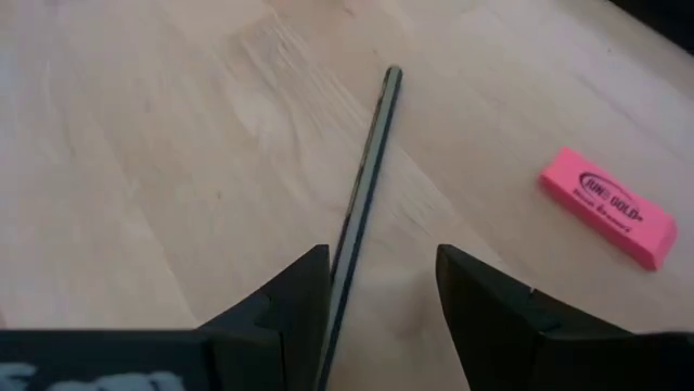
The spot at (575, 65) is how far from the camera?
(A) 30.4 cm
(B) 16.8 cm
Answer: (B) 16.8 cm
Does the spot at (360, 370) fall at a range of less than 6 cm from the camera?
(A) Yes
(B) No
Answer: (B) No
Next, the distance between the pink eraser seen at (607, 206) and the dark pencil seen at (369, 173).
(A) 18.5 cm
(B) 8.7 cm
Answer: (B) 8.7 cm
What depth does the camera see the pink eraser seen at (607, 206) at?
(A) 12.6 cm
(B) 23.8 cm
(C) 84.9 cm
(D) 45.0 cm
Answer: (A) 12.6 cm
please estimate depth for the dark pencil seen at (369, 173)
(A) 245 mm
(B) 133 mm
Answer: (B) 133 mm
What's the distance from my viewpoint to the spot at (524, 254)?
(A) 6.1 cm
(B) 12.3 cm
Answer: (B) 12.3 cm
